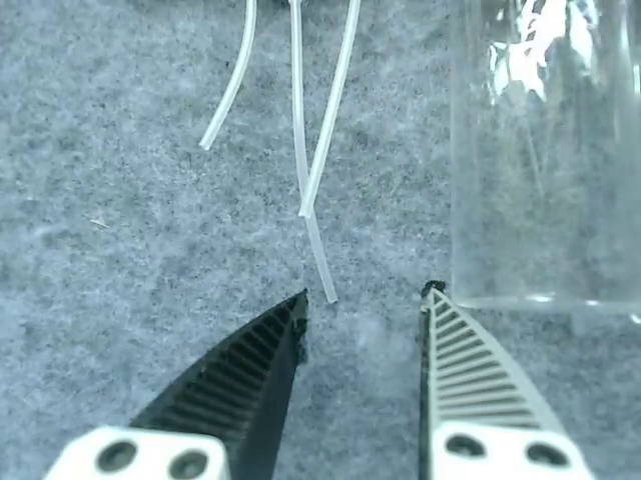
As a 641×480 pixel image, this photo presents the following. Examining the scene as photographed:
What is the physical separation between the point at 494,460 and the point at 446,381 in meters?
0.02

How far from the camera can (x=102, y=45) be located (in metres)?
0.15

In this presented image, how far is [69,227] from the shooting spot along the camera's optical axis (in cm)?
14.3

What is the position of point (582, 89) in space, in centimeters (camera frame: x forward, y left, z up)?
(13.1, -7.6, 4.3)

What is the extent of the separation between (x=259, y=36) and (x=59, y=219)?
0.09m

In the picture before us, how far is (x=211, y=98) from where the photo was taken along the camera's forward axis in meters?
0.14

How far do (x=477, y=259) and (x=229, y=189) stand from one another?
77 millimetres

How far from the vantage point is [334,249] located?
0.14 meters

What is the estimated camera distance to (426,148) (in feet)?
0.44

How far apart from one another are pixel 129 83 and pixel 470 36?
4.17 inches

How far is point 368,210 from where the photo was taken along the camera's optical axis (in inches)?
5.30

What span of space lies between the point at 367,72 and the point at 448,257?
0.199ft

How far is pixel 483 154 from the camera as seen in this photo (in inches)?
5.22

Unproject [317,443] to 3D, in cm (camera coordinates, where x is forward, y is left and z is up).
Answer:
(13.2, 0.0, -6.0)

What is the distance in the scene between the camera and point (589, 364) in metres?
0.13

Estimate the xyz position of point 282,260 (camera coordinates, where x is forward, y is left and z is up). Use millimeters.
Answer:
(136, 11, -7)

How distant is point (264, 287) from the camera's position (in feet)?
0.45

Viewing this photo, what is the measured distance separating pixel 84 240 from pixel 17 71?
0.202 ft
